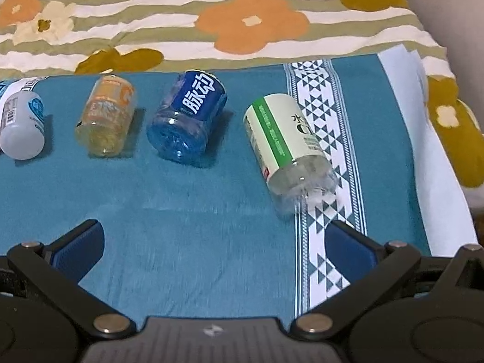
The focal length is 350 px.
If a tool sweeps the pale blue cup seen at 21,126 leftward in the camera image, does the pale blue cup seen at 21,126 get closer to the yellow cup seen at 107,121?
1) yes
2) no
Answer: 2
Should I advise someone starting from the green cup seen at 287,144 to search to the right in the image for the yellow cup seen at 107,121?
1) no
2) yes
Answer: 1
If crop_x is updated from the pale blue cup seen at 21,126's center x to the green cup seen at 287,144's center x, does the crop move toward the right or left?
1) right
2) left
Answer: 1
